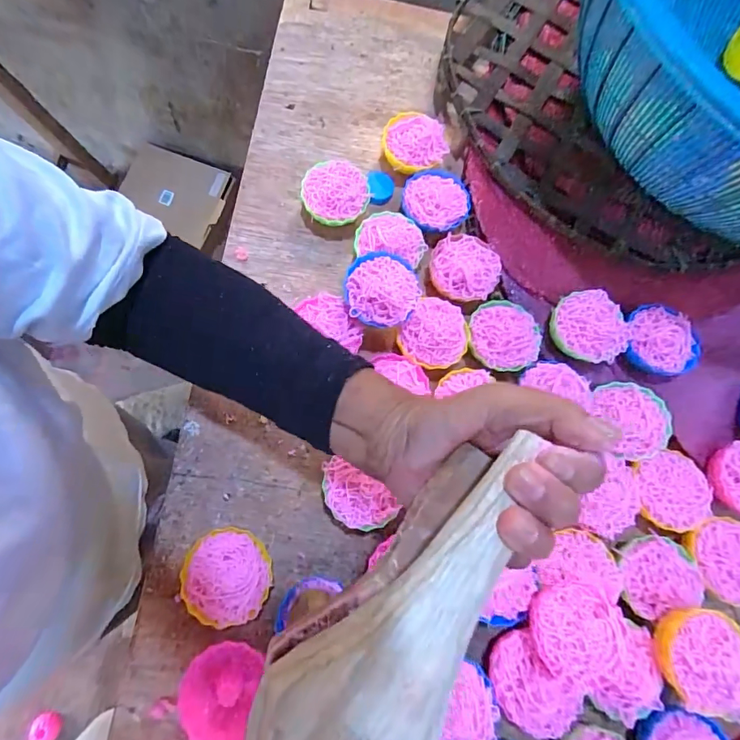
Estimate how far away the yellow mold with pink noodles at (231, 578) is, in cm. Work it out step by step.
Edges: (226, 528), (225, 629)
Real span ≈ 7.2 cm
Apparent span = √((226 - 225)² + (629 - 528)²) = 101 px
Focal length ≈ 450 px
Depth = focal length × real span / apparent span = 450 × 7.2 / 101 = 32.1 cm
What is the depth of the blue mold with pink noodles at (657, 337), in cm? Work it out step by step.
Edges: (624, 350), (701, 350)
Real span ≈ 6.6 cm
Apparent span = 701 - 624 = 77 px
Depth = focal length × real span / apparent span = 450 × 6.6 / 77 = 38.6 cm
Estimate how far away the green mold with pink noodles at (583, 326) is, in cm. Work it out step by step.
Edges: (548, 326), (626, 326)
Real span ≈ 6.7 cm
Apparent span = 626 - 548 = 78 px
Depth = focal length × real span / apparent span = 450 × 6.7 / 78 = 38.7 cm
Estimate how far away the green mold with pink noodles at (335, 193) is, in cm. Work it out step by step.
Edges: (299, 193), (370, 193)
Real span ≈ 6.5 cm
Apparent span = 370 - 299 = 71 px
Depth = focal length × real span / apparent span = 450 × 6.5 / 71 = 41.2 cm
